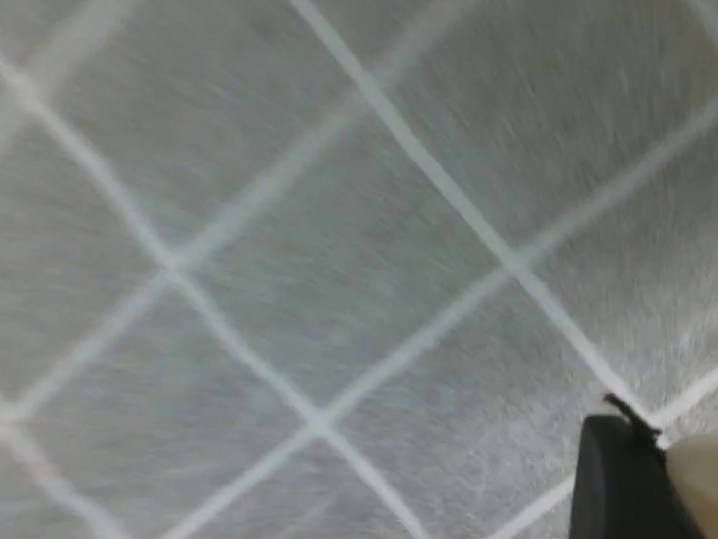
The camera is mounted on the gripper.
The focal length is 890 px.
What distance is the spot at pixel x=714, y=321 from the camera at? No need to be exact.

0.17 m

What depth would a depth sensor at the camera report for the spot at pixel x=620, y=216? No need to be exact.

0.16 m

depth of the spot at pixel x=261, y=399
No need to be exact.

0.18 m

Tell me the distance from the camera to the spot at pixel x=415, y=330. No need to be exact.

0.17 m

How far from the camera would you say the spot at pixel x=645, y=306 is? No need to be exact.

0.17 m

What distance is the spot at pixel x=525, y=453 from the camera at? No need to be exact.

0.18 m

